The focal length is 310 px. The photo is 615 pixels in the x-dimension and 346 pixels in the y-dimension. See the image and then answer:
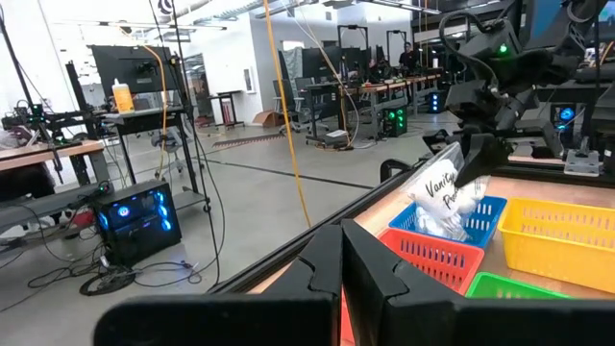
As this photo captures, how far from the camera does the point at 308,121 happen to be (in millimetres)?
5150

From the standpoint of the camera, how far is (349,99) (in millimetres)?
4786

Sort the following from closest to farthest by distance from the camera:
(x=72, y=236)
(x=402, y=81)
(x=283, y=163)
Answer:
1. (x=72, y=236)
2. (x=283, y=163)
3. (x=402, y=81)

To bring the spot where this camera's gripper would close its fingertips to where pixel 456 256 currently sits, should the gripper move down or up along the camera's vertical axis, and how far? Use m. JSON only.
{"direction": "down", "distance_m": 0.069}

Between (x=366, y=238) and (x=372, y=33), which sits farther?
(x=372, y=33)

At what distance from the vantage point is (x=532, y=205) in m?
0.429

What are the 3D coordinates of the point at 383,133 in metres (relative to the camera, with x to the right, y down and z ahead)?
(1.132, -0.667, 4.776)

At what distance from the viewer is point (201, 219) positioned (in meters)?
2.753

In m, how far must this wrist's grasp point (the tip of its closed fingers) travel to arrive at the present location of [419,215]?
0.337

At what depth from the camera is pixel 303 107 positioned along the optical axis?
4.985 m

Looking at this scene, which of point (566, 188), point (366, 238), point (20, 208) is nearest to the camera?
point (366, 238)

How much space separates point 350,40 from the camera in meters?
5.545

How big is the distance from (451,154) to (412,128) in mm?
4773

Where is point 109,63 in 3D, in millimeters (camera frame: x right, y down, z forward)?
(-1416, -794, 2171)

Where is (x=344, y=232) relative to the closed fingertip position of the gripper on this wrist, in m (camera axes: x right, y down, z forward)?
(0.000, -0.002, -0.015)

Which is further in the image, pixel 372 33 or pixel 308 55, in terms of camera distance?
pixel 372 33

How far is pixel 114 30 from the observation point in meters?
4.397

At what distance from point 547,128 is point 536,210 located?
13.0cm

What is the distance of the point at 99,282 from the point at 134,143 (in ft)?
13.213

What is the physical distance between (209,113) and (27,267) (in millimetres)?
4284

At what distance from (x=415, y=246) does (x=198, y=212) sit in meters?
2.798

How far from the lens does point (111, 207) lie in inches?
82.74

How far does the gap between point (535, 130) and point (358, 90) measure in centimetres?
452.6

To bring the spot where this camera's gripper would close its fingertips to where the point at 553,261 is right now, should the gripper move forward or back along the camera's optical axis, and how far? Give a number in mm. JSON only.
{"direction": "forward", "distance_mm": 238}

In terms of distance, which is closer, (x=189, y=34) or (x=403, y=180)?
(x=403, y=180)

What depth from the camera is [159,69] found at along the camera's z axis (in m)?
2.388

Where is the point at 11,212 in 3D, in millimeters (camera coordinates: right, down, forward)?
(-1826, 221, 1882)
